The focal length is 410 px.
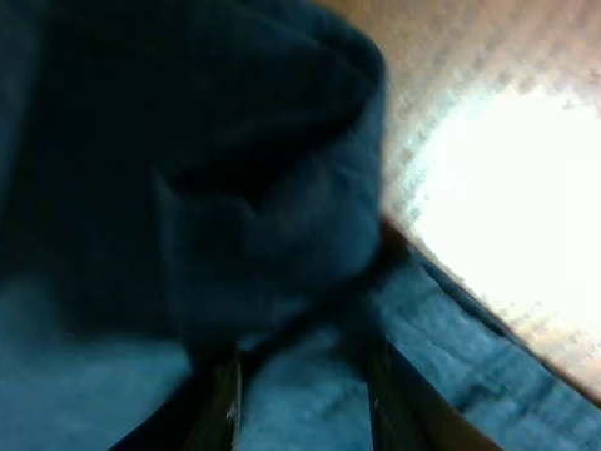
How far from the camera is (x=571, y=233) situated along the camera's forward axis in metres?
0.088

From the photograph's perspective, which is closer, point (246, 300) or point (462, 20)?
point (462, 20)

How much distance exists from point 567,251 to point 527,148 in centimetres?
2.8

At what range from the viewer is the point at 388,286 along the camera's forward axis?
9.1 centimetres

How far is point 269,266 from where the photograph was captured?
8.6cm

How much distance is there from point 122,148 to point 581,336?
0.117 m

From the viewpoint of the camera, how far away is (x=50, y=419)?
11.0 centimetres

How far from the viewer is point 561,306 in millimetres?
98

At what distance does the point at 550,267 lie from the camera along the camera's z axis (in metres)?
0.093

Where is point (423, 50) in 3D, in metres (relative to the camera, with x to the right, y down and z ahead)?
(0.022, -0.031, 0.072)

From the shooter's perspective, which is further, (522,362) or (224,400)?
(522,362)

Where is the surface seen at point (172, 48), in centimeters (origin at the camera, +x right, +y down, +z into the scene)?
(-2.2, -3.1, 7.0)

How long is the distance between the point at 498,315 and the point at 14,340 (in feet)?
0.384

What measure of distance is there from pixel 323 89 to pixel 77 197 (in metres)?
0.053

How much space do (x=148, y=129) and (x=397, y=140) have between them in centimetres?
4.8

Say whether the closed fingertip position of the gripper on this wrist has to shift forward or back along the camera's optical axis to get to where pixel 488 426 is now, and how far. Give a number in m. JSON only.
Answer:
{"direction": "forward", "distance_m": 0.018}

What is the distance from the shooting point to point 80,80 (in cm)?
7.2

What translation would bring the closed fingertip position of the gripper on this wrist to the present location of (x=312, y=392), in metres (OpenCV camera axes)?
(0.003, 0.008, 0.007)

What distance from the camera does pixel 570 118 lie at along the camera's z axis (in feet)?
0.251

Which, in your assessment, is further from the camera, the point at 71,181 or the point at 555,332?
the point at 555,332

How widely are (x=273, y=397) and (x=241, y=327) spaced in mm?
23

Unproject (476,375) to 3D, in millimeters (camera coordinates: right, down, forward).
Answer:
(46, 39, 105)

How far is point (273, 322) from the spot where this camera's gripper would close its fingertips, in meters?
0.014

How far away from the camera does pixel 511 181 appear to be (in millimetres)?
83

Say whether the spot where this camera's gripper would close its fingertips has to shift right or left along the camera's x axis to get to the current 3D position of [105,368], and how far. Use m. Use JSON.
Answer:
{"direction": "left", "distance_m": 0.048}
